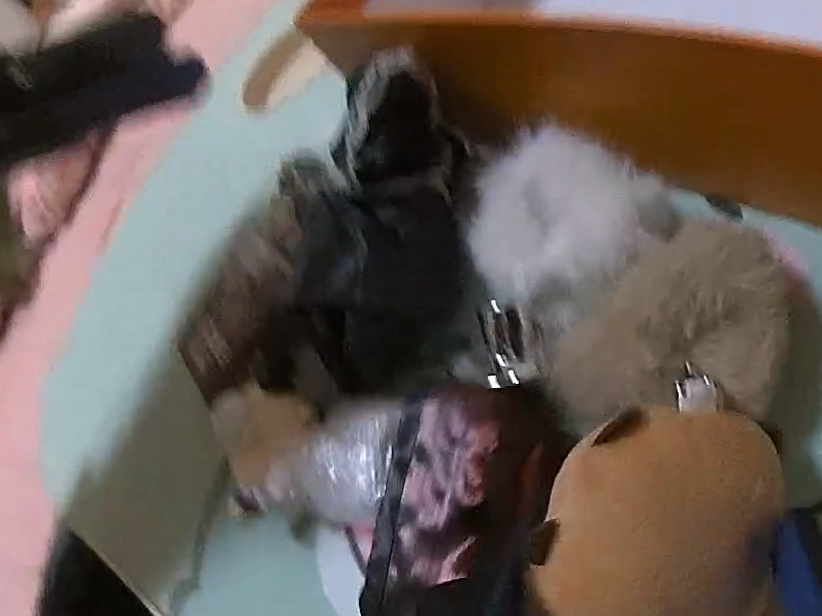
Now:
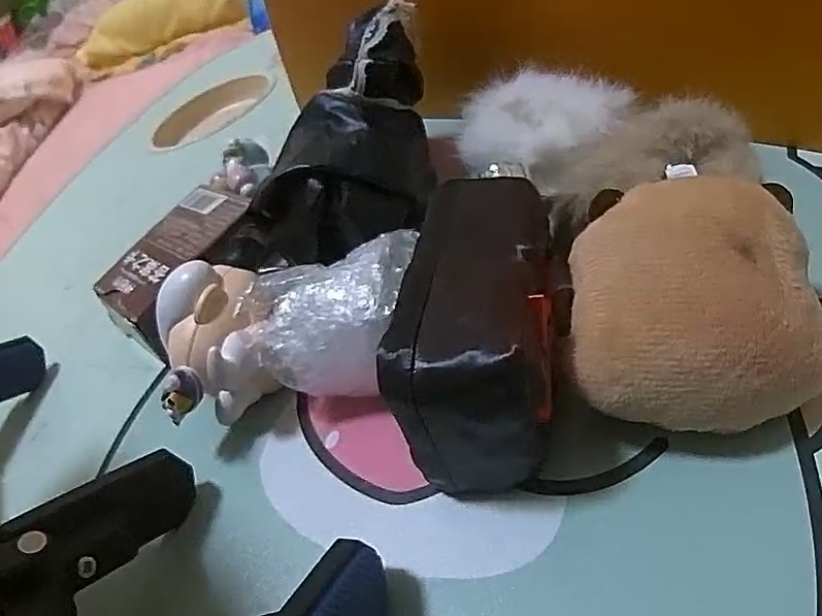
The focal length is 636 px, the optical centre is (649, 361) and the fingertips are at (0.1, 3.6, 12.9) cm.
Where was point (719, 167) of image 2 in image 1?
[721, 356]
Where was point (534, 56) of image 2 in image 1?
[564, 104]
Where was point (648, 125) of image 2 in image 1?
[651, 279]
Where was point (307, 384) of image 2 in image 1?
[337, 519]
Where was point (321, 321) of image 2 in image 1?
[335, 482]
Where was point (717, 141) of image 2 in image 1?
[730, 311]
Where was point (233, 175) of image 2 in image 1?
[281, 221]
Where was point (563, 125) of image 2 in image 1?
[568, 246]
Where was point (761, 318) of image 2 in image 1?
[693, 601]
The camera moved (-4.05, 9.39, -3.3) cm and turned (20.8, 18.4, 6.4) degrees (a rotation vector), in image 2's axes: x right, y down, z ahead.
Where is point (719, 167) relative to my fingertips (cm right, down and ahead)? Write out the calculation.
In image 1: (721, 356)
Lens distortion: small
Without the rotation = (721, 356) rotated by (-20.8, -18.4, -6.4) degrees = (523, 604)
Shift in y = 604 - 167 = 437 px
Pixels from centre = 604 - 361 = 243 px
Depth = (focal length * move down - pixels from centre * move ahead) / shift = (636 * 9.39 - 243 * (-3.3)) / 437 = (5972.04 - (-801.9)) / 437 = 6773.94 / 437 = 15.5 cm
Right of the camera: about 1.8 cm
Down from the camera: about -4.9 cm
Offset = (right, down, depth) - fingertips = (1.8, -4.9, 15.5) - (0.1, 3.6, 12.9) = (1.7, -8.5, 2.6) cm
Would closing now pinch that exact spot? no
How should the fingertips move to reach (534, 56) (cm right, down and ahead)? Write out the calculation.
In image 1: (564, 104)
Lens distortion: significant, but it mostly cancels in the depth
Without the rotation = (564, 104) rotated by (-20.8, -18.4, -6.4) degrees = (335, 359)
Shift in y = 359 - 56 = 303 px
Pixels from centre = 359 - 361 = -2 px
Depth = (focal length * move down - pixels from centre * move ahead) / shift = (636 * 9.39 - (-2) * (-3.3)) / 303 = (5972.04 - 6.6) / 303 = 5965.44 / 303 = 19.7 cm
Right of the camera: about -3.9 cm
Down from the camera: about -10.4 cm
Offset = (right, down, depth) - fingertips = (-3.9, -10.4, 19.7) - (0.1, 3.6, 12.9) = (-4.0, -14.0, 6.8) cm
Would closing now pinch that exact spot? no
